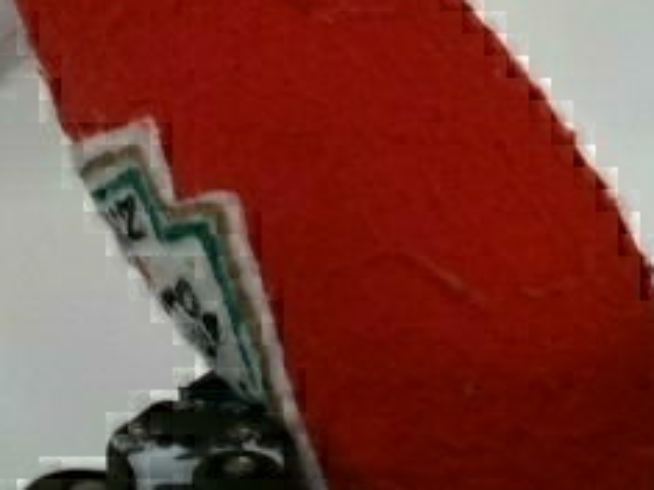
Question: How far from the camera would you say pixel (173, 452) is in metres? No need to be exact.
Answer: 0.11

Question: How far from the camera would you say pixel (413, 413) is in metres? No need to be exact.
Answer: 0.11

Question: How far from the camera would you say pixel (363, 449) is in metres? No need to be exact.
Answer: 0.12

Question: How far from the camera would you say pixel (265, 388) is in metres? No need to be exact.
Answer: 0.12

Question: How far from the camera would you say pixel (76, 377) is in metres? No need to be exact.
Answer: 0.35

Question: How far from the camera would you say pixel (54, 388) is in metres? No need to be exact.
Answer: 0.35

Question: what is distance of pixel (644, 62) to the camera
Measure in metres. No need to be exact.
Answer: 0.38

Question: How far is pixel (54, 388) located from pixel (76, 377) in metres? No need to be exact.
Answer: 0.01

